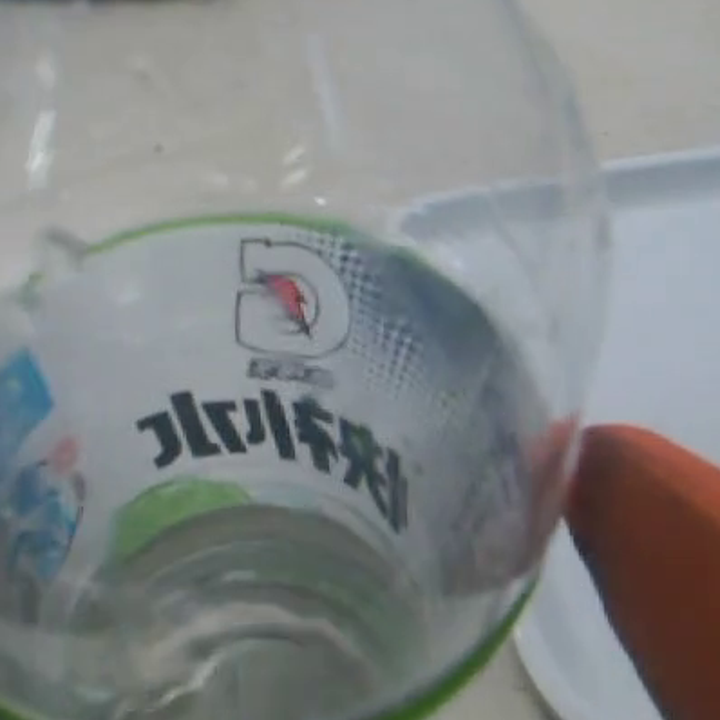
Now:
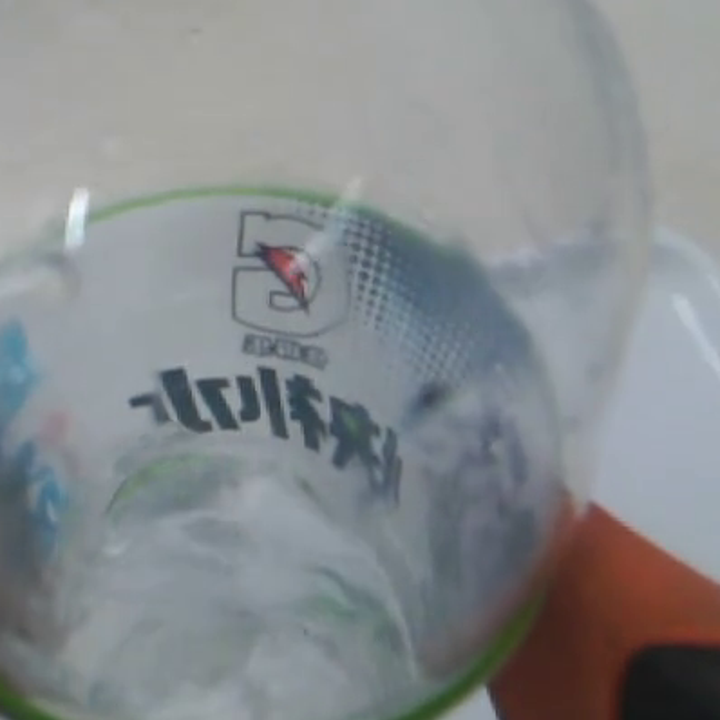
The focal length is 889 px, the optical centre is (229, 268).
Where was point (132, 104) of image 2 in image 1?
[470, 29]
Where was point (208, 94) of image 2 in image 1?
[542, 25]
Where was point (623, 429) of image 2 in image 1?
out of view
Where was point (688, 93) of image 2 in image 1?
out of view
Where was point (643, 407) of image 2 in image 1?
out of view
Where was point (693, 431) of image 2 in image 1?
out of view
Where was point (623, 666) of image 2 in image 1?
on the gripper
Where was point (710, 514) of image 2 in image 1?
out of view
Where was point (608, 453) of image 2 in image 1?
out of view
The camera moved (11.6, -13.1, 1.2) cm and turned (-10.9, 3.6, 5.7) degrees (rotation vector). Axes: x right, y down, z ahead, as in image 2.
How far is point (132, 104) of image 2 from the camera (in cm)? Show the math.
In image 1: (470, 29)
Lens distortion: small
Corrected for the turn = (470, 29) rotated by (10.9, -3.6, -5.7) degrees = (392, -181)
Shift in y = -181 - 104 = -285 px
Pixels from centre = -181 - 268 = -449 px
Depth = (focal length * move down - pixels from centre * move ahead) / shift = (889 * (-13.1) - (-449) * 1.2) / (-285) = (-11645.9 - (-538.8)) / (-285) = -11107.1 / (-285) = 39.0 cm
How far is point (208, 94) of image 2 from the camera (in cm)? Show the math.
In image 1: (542, 25)
Lens distortion: small
Corrected for the turn = (542, 25) rotated by (10.9, -3.6, -5.7) degrees = (466, -192)
Shift in y = -192 - 94 = -286 px
Pixels from centre = -192 - 268 = -460 px
Depth = (focal length * move down - pixels from centre * move ahead) / shift = (889 * (-13.1) - (-460) * 1.2) / (-286) = (-11645.9 - (-552)) / (-286) = -11093.9 / (-286) = 38.8 cm
